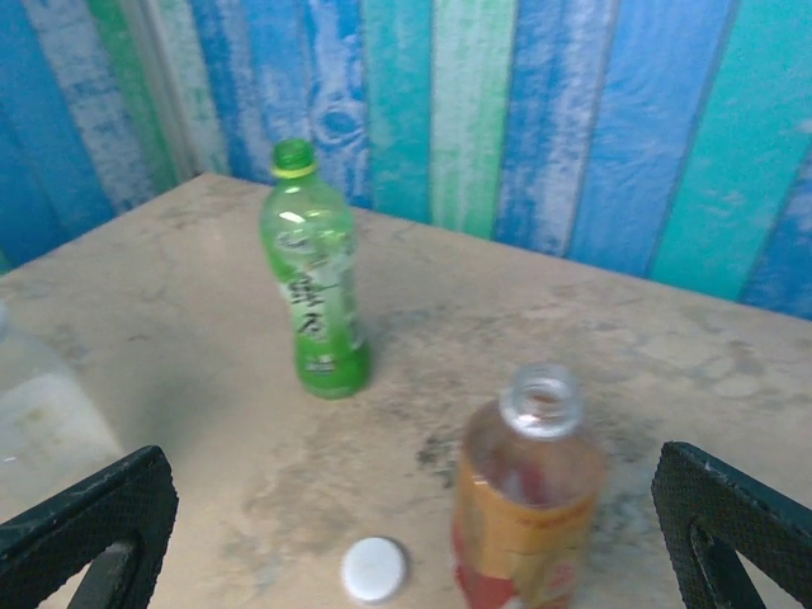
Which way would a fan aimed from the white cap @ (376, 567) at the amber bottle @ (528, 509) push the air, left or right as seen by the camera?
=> right
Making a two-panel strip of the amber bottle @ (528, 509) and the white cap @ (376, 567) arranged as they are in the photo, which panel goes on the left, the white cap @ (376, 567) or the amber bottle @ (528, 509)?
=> the white cap
